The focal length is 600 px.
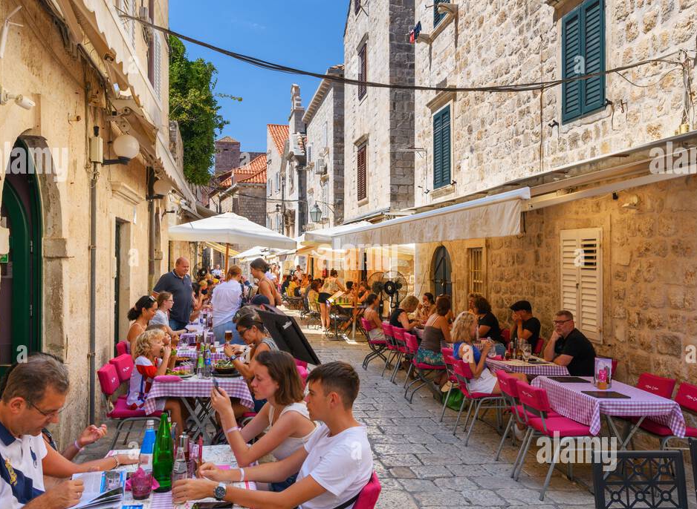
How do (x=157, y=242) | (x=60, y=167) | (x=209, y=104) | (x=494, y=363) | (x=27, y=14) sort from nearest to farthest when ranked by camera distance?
(x=27, y=14), (x=60, y=167), (x=494, y=363), (x=157, y=242), (x=209, y=104)

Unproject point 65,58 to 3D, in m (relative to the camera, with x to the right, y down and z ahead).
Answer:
(-2.58, -1.78, 5.69)

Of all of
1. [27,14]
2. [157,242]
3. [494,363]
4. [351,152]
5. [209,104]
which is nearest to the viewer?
[27,14]

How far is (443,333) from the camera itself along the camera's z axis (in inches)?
356

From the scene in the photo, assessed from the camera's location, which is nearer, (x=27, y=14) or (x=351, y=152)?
(x=27, y=14)

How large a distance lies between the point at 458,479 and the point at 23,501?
400 centimetres

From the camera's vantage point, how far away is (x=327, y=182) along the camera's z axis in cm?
2862

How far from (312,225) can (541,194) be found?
2532 centimetres

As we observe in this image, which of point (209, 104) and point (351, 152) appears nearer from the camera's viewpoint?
point (209, 104)

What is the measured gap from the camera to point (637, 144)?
7.13 meters

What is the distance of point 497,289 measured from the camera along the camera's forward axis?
11144 mm

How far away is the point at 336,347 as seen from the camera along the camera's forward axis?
14.9 m

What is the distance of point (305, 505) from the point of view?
114 inches

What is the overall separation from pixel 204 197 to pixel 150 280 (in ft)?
50.0

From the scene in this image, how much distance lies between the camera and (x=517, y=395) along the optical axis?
5.71 meters

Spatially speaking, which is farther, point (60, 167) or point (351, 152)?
point (351, 152)

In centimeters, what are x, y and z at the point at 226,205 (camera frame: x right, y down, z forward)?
(-1078, -431, 5390)

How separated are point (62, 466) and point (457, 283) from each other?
10.7 m

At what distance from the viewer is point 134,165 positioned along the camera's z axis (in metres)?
10.1

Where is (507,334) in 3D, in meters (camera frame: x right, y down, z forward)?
(2.49, 1.25, 9.36)

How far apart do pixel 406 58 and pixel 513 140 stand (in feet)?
30.7

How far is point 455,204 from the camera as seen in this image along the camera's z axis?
39.4 ft

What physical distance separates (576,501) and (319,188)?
2670cm
